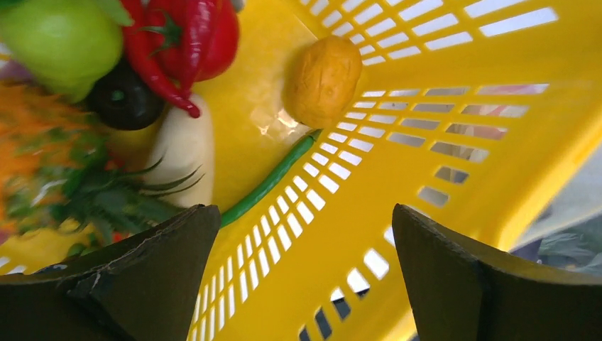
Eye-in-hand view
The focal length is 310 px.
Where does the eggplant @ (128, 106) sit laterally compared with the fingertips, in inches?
Left by 5.8 inches
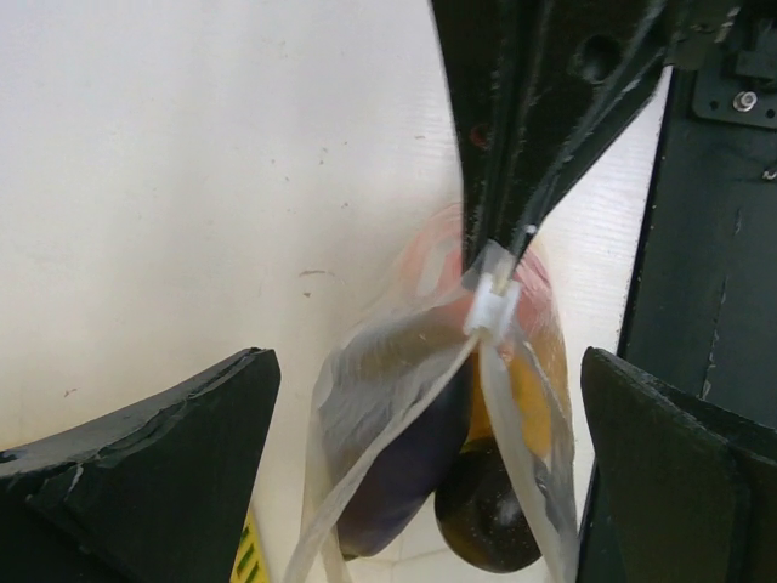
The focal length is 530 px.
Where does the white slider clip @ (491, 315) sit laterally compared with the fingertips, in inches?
Right by 0.6 inches
